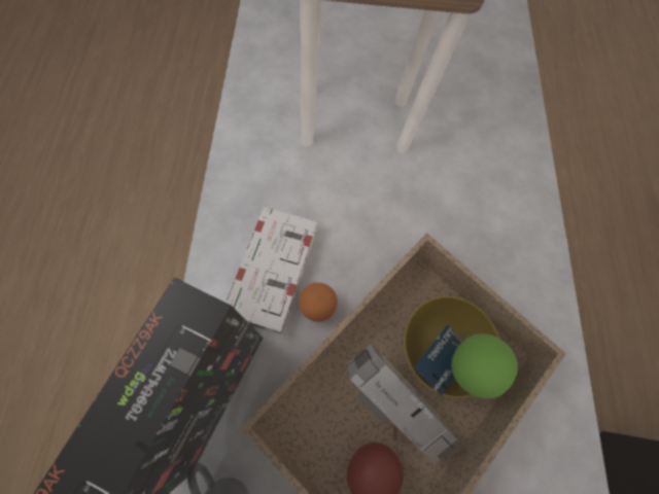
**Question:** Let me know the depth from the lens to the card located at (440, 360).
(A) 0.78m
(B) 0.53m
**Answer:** (B)

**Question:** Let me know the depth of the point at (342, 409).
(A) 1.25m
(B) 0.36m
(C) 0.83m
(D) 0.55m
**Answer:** (D)

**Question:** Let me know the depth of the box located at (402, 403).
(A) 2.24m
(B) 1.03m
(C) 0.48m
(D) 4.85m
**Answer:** (C)

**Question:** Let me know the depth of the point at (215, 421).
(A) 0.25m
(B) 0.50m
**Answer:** (B)

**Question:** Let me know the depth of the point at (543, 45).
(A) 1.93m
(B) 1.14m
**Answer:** (A)

